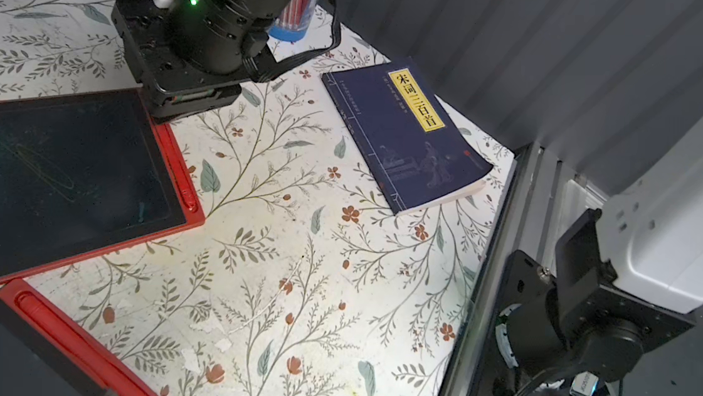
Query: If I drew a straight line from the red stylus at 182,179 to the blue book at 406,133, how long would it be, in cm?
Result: 25.2 centimeters.
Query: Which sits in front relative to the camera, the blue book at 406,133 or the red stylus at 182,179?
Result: The red stylus.
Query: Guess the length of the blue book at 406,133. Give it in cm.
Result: 18.7 centimeters.
